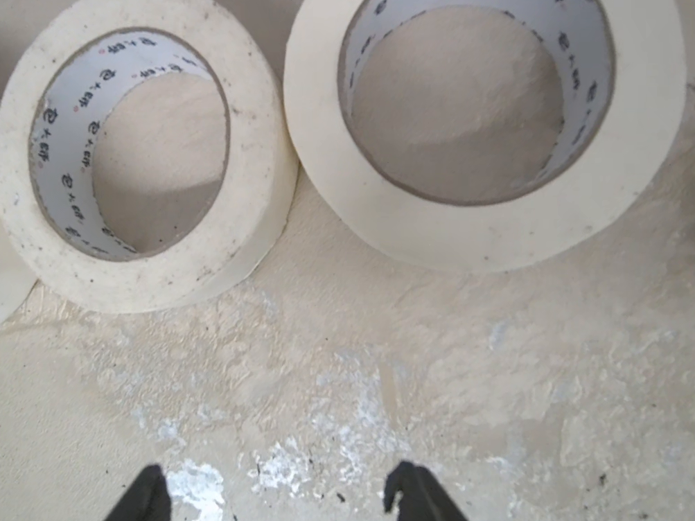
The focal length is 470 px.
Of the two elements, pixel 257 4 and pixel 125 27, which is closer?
pixel 125 27

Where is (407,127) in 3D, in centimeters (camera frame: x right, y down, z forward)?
(2.3, -4.9, 18.6)

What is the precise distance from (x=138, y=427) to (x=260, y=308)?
7.2 centimetres

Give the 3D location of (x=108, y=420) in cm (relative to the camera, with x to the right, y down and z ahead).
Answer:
(-10.4, 6.5, 19.5)

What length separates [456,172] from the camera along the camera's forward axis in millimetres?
184

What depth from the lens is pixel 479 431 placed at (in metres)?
0.182

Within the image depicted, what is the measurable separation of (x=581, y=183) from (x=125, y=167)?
17.5cm

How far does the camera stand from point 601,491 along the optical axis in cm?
17.9

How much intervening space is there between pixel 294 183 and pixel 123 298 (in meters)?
0.075

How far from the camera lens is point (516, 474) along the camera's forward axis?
18.1cm

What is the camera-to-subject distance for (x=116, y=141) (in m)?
0.197

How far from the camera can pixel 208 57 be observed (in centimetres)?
15.7

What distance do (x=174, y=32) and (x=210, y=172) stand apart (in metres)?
0.055

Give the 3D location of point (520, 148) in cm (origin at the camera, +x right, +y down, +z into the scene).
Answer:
(6.3, -4.0, 18.3)

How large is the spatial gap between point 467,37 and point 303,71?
0.072 meters

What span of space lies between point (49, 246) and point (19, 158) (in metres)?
0.035

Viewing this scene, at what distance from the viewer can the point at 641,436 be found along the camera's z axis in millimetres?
178

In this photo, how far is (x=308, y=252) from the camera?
18.9cm

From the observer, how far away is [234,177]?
155 millimetres
